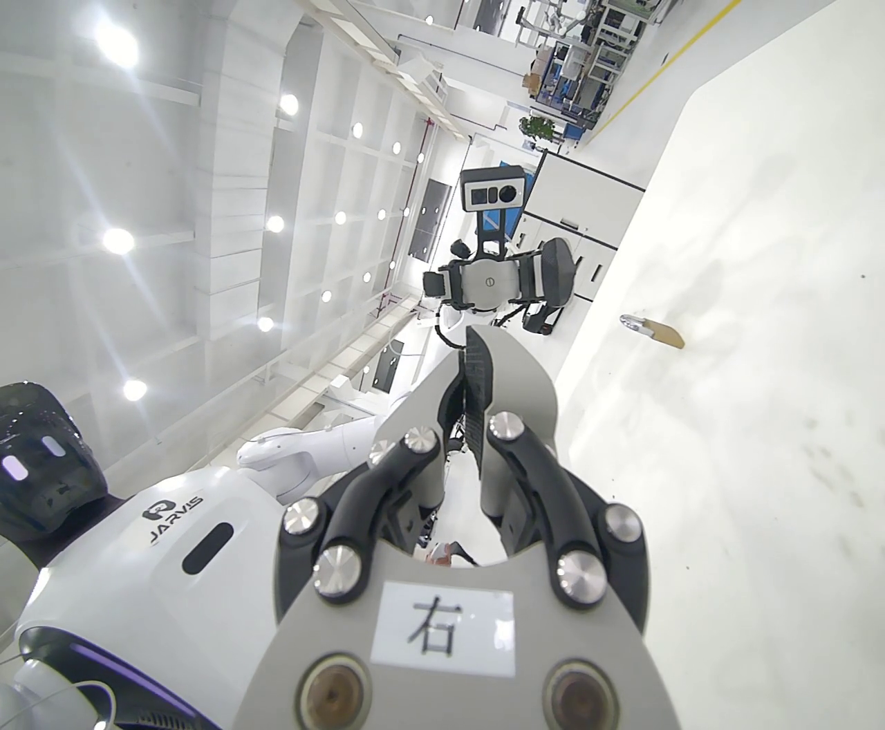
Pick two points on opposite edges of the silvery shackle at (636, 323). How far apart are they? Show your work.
Real span ≈ 3.6 cm
Opposite edges: (620, 317), (652, 330)
Apparent span = √((652 - 620)² + (330 - 317)²) = 35 px
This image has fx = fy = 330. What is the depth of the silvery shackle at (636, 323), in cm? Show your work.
Depth = focal length · real span / apparent span = 330 · 3.6 / 35 = 33.9 cm
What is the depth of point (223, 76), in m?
2.450
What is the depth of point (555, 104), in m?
4.848
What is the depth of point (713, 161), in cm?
37.9
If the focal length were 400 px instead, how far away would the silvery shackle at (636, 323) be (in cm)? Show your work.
Depth = focal length · real span / apparent span = 400 · 3.6 / 35 = 41.1 cm
